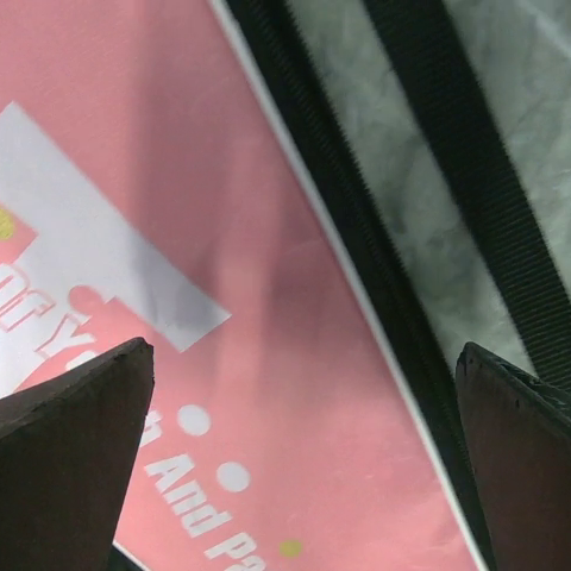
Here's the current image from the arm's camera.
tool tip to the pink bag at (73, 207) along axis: 2.9 cm
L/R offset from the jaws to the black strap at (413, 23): 2.8 cm to the right
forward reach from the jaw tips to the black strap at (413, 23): 5.7 cm
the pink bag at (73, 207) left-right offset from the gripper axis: 6.7 cm to the left
